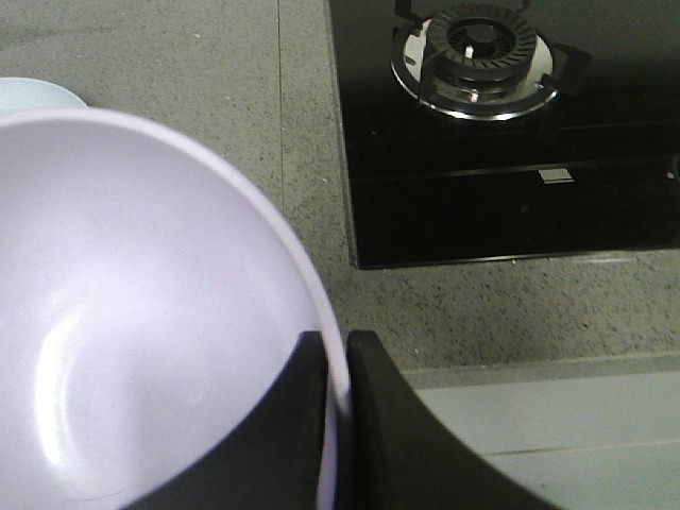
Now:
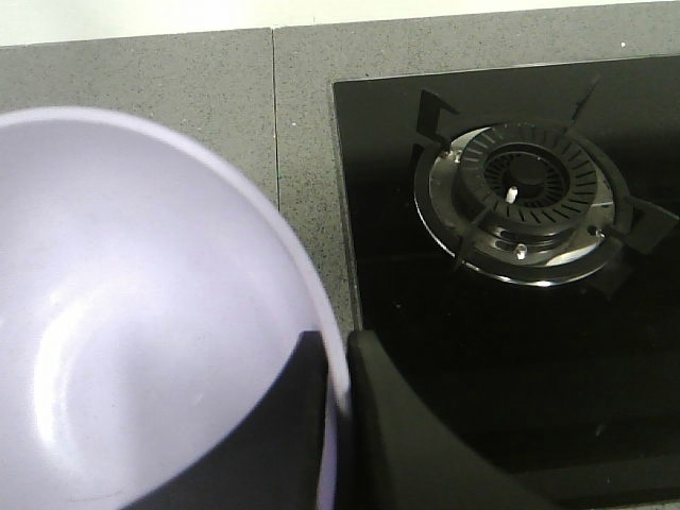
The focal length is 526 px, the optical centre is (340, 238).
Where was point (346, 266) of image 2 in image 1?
[334, 106]
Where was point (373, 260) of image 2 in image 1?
[355, 103]
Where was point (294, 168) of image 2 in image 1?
[293, 42]
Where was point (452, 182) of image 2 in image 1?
[422, 50]
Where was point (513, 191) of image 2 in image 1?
[470, 49]
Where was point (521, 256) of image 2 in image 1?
[474, 98]
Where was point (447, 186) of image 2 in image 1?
[418, 52]
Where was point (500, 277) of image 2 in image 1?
[457, 114]
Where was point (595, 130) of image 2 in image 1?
[543, 15]
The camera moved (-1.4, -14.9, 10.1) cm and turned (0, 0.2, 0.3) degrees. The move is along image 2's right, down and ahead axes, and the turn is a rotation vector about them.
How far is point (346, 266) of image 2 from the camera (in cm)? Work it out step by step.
Match in image 1: (334, 106)
Lens distortion: small
Without the rotation = (334, 106) rotated by (0, -0.2, -0.3) degrees = (331, 106)
Disparity in y = 106 − 266 = -160 px
Pixels from centre = 106 − 238 = -132 px
Depth = (focal length × move down − pixels from centre × move ahead) ÷ disparity = (526 × (-14.9) − (-132) × 10.1) ÷ (-160) = (-7837.4 − (-1333.2)) ÷ (-160) = -6504.2 ÷ (-160) = 40.7 cm
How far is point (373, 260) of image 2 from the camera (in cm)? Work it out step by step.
Match in image 1: (355, 103)
Lens distortion: small
Without the rotation = (355, 103) rotated by (0, -0.2, -0.3) degrees = (352, 103)
Disparity in y = 103 − 260 = -157 px
Pixels from centre = 103 − 238 = -135 px
Depth = (focal length × move down − pixels from centre × move ahead) ÷ disparity = (526 × (-14.9) − (-135) × 10.1) ÷ (-157) = (-7837.4 − (-1363.5)) ÷ (-157) = -6473.9 ÷ (-157) = 41.2 cm
